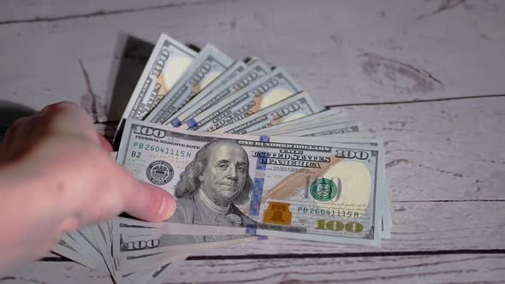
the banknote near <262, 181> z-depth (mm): 471
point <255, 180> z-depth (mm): 471
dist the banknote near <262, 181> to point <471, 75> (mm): 155
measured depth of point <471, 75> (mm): 514
